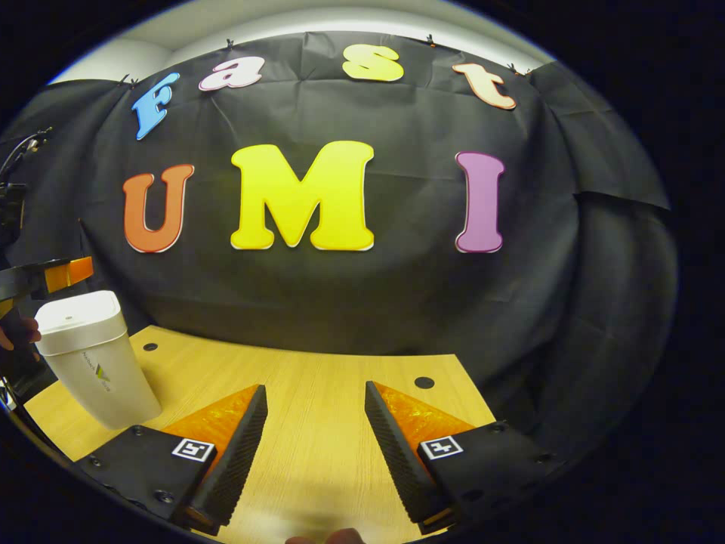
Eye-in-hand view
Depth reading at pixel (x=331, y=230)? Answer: Approximately 20.7 inches.
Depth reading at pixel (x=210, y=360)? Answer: Approximately 20.9 inches.
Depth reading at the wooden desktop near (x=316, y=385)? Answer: Approximately 20.6 inches.
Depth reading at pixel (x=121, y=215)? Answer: Approximately 18.0 inches.
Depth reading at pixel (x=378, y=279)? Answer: Approximately 22.3 inches.
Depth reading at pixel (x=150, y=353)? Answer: Approximately 18.6 inches.
